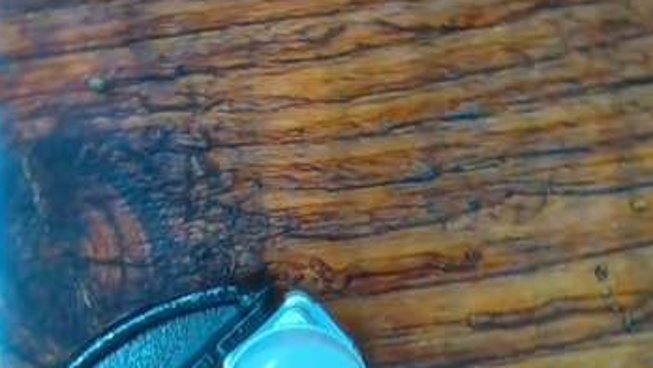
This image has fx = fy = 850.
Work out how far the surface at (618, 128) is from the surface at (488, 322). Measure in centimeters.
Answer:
10.0
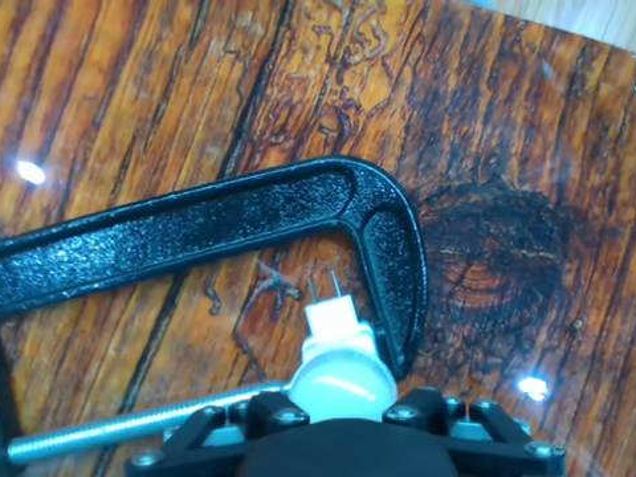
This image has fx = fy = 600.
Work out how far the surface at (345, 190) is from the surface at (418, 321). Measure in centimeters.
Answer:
8.8
